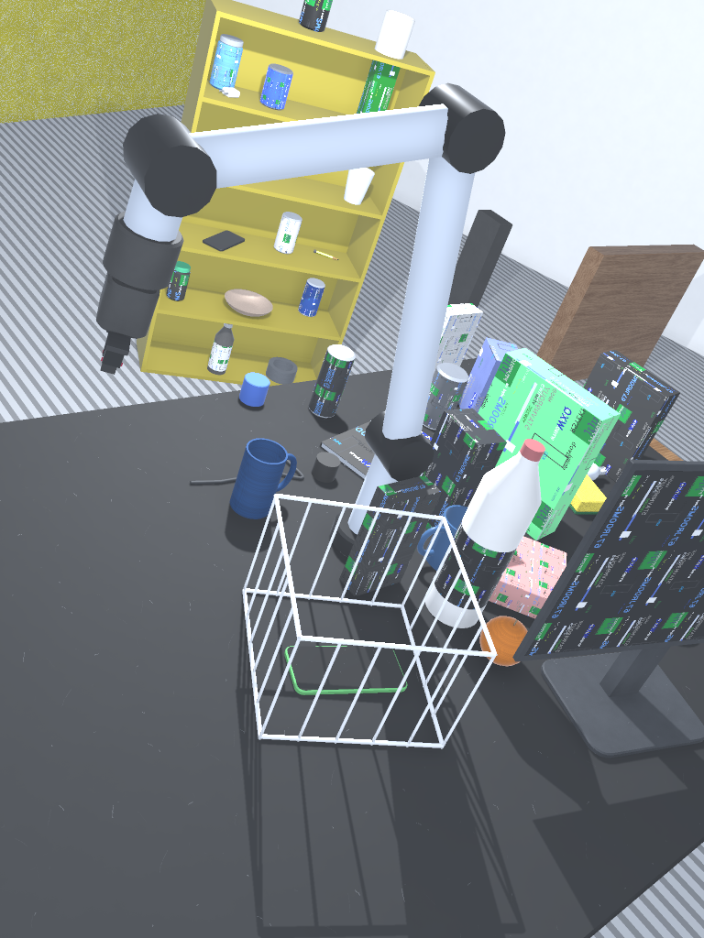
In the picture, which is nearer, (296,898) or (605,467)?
(296,898)

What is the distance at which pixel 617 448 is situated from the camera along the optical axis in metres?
1.88

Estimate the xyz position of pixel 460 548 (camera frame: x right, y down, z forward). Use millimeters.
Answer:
(155, 113, 1331)

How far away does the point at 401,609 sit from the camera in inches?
54.24

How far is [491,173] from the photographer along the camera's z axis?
16.643ft

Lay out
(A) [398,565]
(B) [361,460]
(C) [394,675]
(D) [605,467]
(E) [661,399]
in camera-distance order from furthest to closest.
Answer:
(D) [605,467] > (E) [661,399] > (B) [361,460] > (A) [398,565] > (C) [394,675]

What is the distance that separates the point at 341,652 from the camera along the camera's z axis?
1264 millimetres

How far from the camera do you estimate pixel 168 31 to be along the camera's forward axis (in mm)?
5150

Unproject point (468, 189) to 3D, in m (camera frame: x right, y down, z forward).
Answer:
(0.138, -0.330, 1.099)

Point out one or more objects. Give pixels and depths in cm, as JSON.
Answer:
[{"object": "cylinder", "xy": [325, 467], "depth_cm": 156.6}, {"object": "mug", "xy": [260, 477], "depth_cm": 140.0}]

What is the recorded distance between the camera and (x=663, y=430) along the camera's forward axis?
4006mm

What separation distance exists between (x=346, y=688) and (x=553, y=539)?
1.957 feet

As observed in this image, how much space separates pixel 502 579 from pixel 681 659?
32.9 cm

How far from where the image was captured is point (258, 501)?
142.7 cm

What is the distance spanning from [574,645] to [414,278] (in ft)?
1.69

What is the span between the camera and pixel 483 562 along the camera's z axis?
1318 millimetres

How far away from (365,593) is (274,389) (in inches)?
21.30
